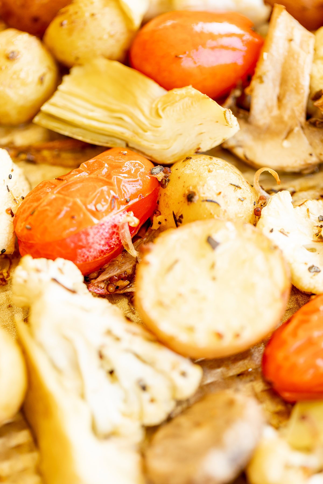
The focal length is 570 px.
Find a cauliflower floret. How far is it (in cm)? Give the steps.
Location: (101, 350)
Opposite edges: (18, 266), (166, 416)
Size in pixels = √((166 − 18)² + (416 − 266)²) = 211 px
True size ≈ 4.3 cm
Depth = focal length × true size ÷ size in pixels = 570 × 4.3 ÷ 211 = 11.6 cm
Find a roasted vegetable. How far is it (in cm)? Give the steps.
Location: (135, 113)
Opposite edges: (52, 96), (235, 131)
Size in pixels = √((235 − 52)² + (131 − 96)²) = 186 px
True size ≈ 5.1 cm
Depth = focal length × true size ÷ size in pixels = 570 × 5.1 ÷ 186 = 15.6 cm
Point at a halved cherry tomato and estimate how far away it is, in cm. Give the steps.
Location: (86, 210)
Opposite edges: (20, 251), (152, 166)
Size in pixels = √((152 − 20)² + (251 − 166)²) = 157 px
True size ≈ 3.7 cm
Depth = focal length × true size ÷ size in pixels = 570 × 3.7 ÷ 157 = 13.4 cm
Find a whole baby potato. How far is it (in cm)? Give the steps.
Location: (205, 193)
Opposite edges: (160, 195), (253, 190)
Size in pixels = √((253 − 160)² + (195 − 190)²) = 93 px
True size ≈ 2.3 cm
Depth = focal length × true size ÷ size in pixels = 570 × 2.3 ÷ 93 = 14.1 cm
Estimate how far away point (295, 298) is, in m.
0.14
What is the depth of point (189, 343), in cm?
11.3
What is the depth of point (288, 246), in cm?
13.4
